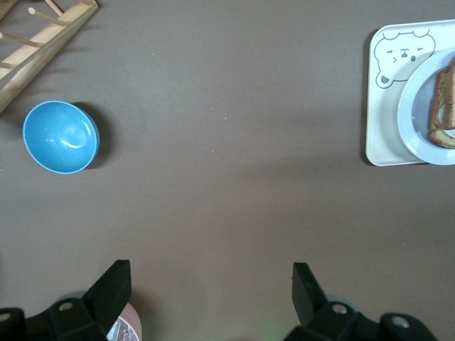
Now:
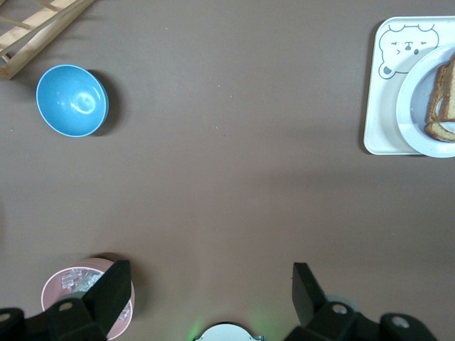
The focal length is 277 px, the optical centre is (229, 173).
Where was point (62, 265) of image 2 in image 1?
hidden
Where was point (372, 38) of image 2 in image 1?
[367, 48]
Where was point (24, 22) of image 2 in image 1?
[4, 61]
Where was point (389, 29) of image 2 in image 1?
[383, 37]
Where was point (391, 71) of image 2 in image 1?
[388, 80]
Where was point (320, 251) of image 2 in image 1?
[330, 268]
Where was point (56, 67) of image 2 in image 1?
[42, 104]
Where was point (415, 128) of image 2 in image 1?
[418, 137]
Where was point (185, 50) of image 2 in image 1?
[174, 74]
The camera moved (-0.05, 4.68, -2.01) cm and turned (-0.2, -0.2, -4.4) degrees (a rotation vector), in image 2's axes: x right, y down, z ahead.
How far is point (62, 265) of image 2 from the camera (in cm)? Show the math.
In image 1: hidden, so can't triangulate
Estimated depth ≈ 67.1 cm
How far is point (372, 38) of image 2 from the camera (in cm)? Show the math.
In image 1: (367, 48)
Lens distortion: small
Without the rotation = (367, 48) rotated by (0.2, 0.2, 4.4) degrees = (378, 58)
Shift in y = 58 - 38 = 20 px
Pixels from centre = 58 - 173 = -115 px
Depth = (focal length * move down - pixels from centre * move ahead) / shift = (277 * 4.68 - (-115) * (-2.01)) / 20 = (1296.36 - 231.15) / 20 = 1065.21 / 20 = 53.3 cm
